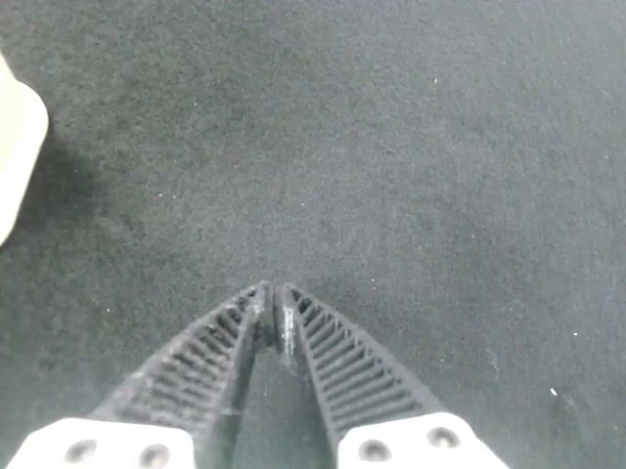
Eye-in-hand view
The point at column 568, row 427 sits 0.201 m from the camera.
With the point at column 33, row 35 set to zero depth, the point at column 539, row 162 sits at 0.061 m.
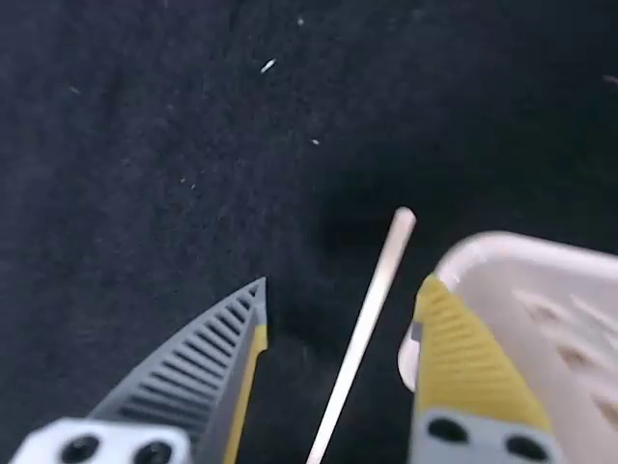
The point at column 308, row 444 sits 0.189 m from the camera.
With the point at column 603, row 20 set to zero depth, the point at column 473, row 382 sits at -0.025 m.
